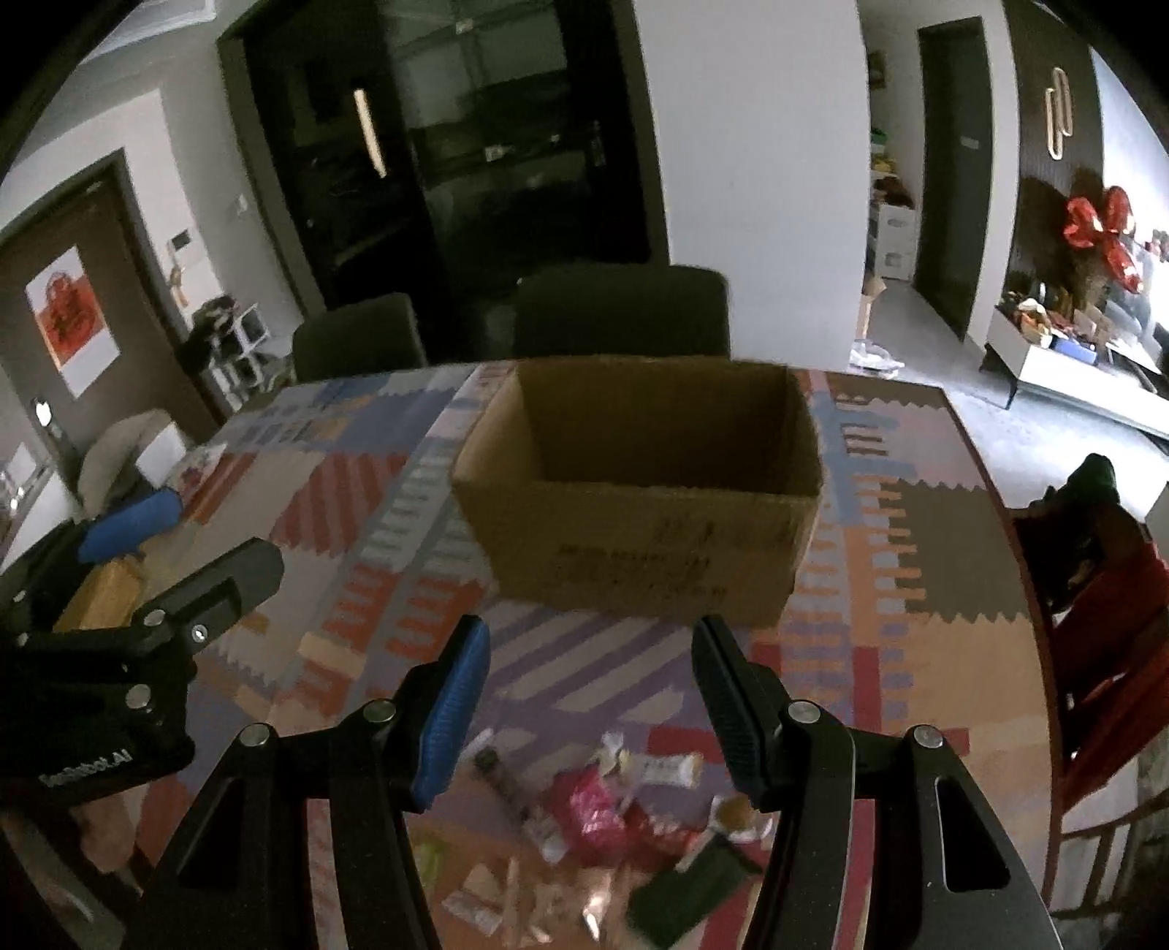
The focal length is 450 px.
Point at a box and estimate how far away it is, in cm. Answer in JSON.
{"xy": [644, 496], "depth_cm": 24.9}
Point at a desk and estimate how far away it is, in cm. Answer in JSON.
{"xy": [915, 513], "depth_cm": 37.6}
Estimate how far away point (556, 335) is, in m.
0.717
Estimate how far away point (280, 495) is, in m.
0.568
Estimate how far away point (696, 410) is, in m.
0.364
